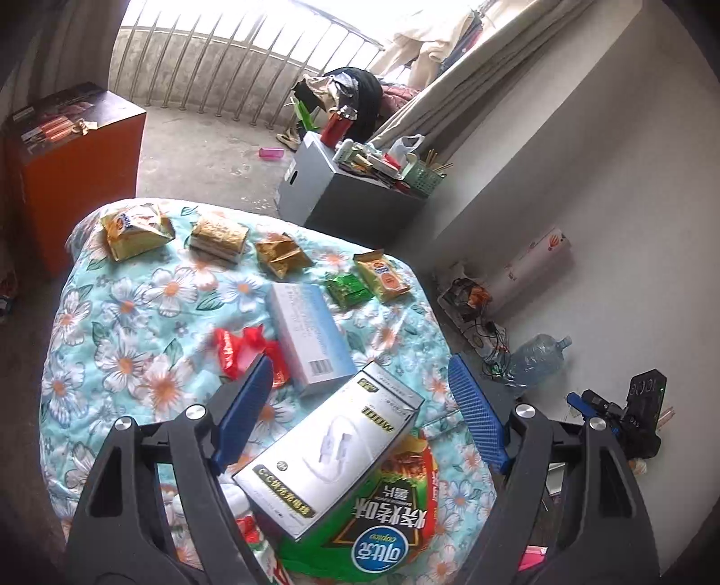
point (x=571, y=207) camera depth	130.3 centimetres
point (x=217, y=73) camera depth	130.2 centimetres
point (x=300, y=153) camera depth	111.2 centimetres
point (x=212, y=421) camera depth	6.9 centimetres
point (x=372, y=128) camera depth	133.6 centimetres
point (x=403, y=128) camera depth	119.4 centimetres
